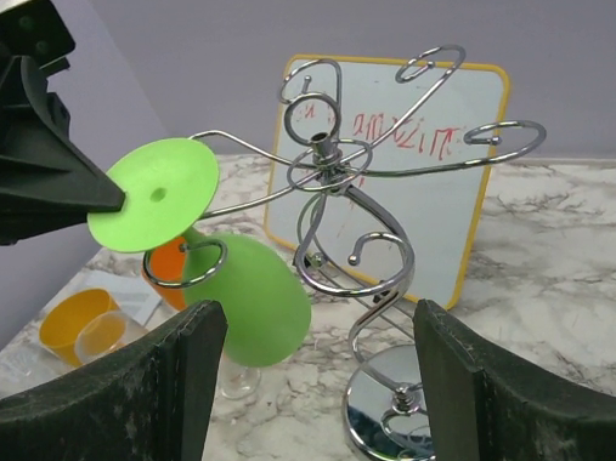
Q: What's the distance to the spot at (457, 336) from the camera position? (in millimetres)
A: Its depth is about 104 mm.
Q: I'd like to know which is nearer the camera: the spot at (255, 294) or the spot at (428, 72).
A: Should be the spot at (255, 294).
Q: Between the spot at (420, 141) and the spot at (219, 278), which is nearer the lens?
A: The spot at (219, 278), by the look of it.
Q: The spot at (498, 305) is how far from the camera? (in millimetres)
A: Approximately 563 mm.
